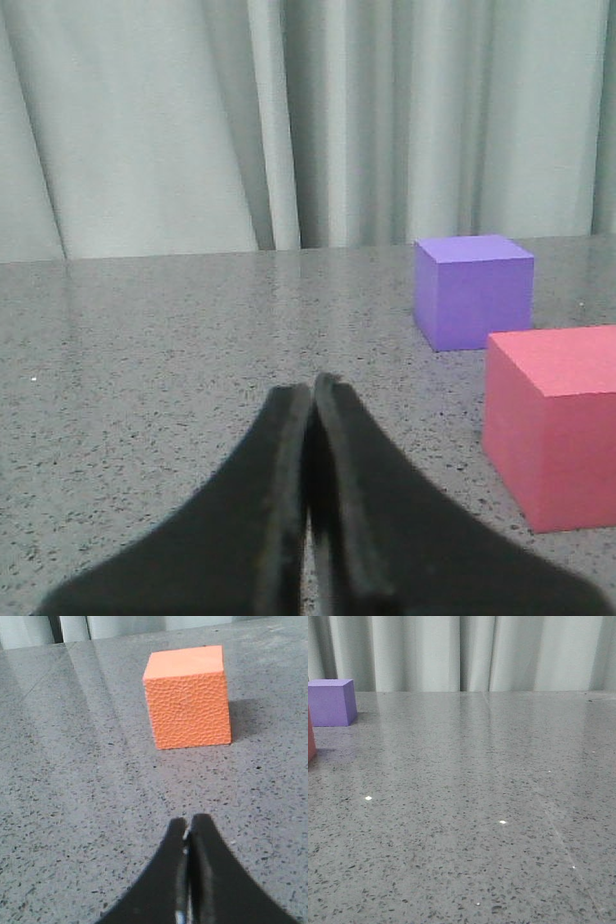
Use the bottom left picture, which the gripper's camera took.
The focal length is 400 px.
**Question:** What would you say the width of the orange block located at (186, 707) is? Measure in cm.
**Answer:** 5.8 centimeters

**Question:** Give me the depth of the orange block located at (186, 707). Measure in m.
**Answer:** 0.293 meters

